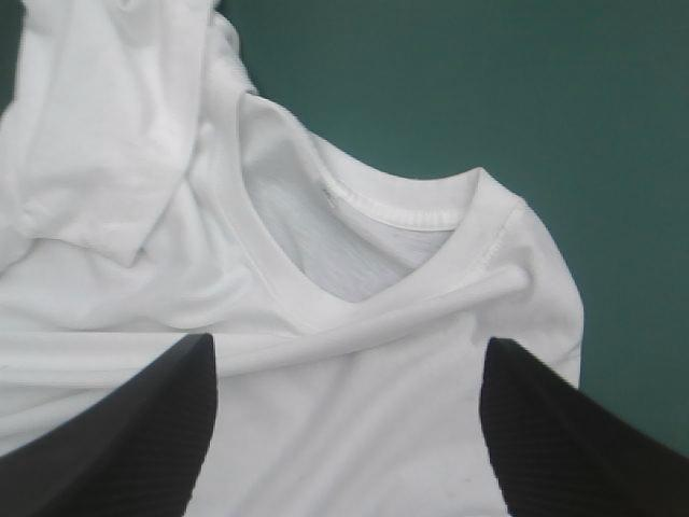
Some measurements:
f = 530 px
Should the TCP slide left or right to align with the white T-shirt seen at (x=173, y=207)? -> Left.
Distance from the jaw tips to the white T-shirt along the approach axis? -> 18.4 cm.
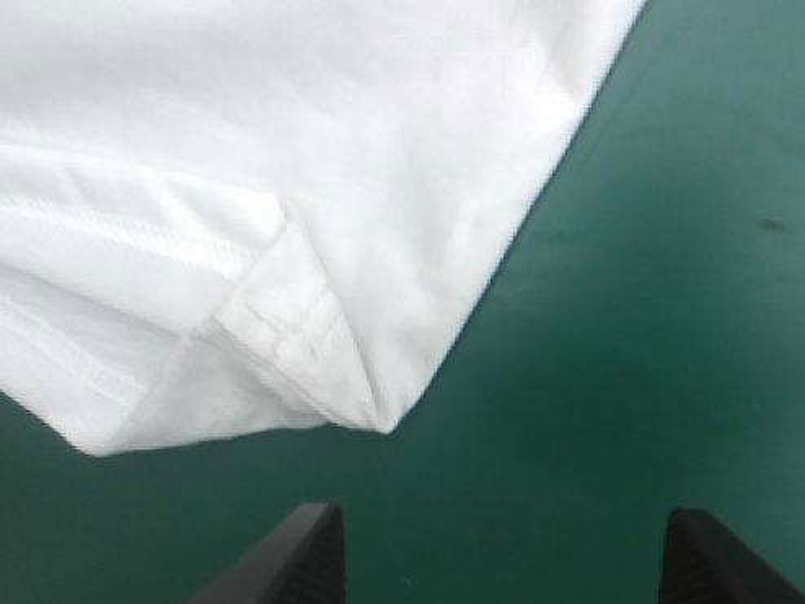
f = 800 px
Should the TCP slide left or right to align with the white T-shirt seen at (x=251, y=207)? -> Left.
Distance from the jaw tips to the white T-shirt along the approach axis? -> 7.6 cm.
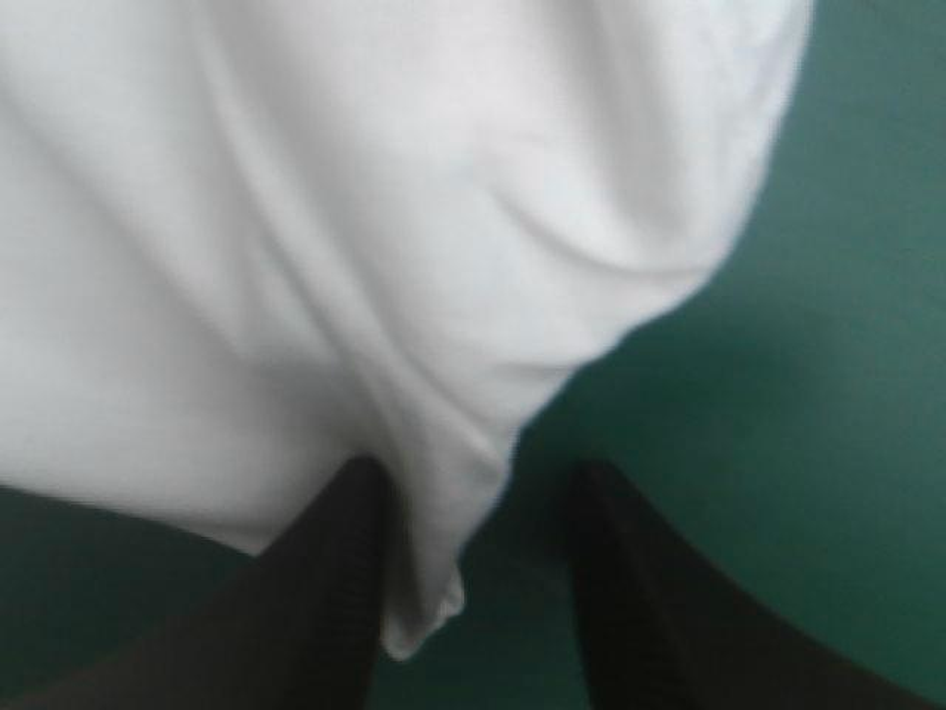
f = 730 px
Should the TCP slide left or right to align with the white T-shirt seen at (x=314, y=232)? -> Left.
